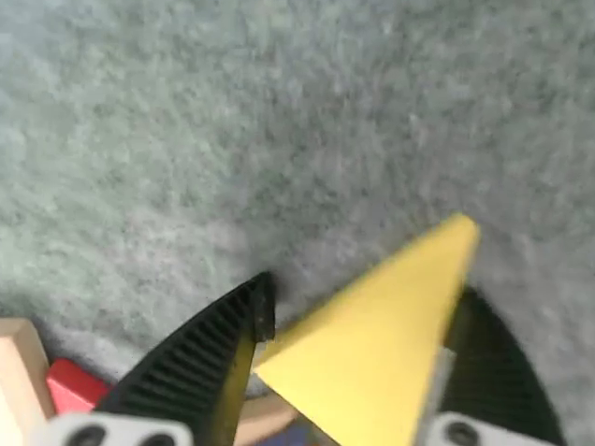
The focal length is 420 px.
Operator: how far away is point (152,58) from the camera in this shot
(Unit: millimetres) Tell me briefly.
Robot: Its depth is about 96 millimeters.
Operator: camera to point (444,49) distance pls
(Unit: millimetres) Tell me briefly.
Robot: About 91 millimeters.
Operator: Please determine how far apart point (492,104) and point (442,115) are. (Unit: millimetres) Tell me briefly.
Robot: Best guess: 11 millimeters.
